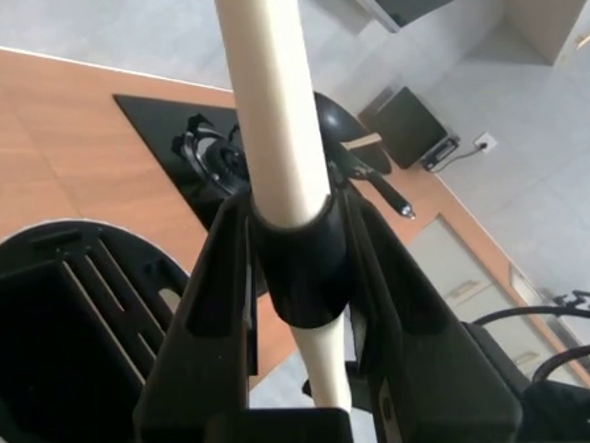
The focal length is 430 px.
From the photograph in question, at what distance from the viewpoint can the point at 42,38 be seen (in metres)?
0.602

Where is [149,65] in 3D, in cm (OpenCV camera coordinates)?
(-27.5, -29.6, 79.1)

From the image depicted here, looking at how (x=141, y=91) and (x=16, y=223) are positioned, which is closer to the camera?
(x=16, y=223)

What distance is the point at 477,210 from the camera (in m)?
1.886

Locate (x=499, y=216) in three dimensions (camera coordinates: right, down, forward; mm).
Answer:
(875, -19, 1866)

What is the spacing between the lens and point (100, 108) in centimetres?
65.2

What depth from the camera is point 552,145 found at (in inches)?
68.37

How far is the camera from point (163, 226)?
59.5cm

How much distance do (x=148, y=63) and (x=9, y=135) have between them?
0.368 metres

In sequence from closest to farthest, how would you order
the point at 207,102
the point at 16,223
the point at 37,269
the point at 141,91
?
1. the point at 37,269
2. the point at 16,223
3. the point at 141,91
4. the point at 207,102

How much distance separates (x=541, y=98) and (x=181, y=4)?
5.071 feet

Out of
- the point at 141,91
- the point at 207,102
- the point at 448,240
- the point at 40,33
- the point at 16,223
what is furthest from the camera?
the point at 448,240

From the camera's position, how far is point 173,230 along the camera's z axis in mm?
606

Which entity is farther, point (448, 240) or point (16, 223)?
point (448, 240)

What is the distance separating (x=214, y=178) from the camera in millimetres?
771

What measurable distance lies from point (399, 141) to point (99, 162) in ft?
4.401

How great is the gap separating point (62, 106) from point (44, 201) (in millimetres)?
194

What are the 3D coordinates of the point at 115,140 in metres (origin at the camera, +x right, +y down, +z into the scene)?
(-0.272, -0.123, 0.629)

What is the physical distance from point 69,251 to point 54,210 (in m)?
0.305

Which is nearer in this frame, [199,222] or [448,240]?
[199,222]

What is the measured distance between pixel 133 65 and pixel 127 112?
0.134 m

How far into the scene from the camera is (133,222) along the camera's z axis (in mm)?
553

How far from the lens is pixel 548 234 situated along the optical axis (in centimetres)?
179.8
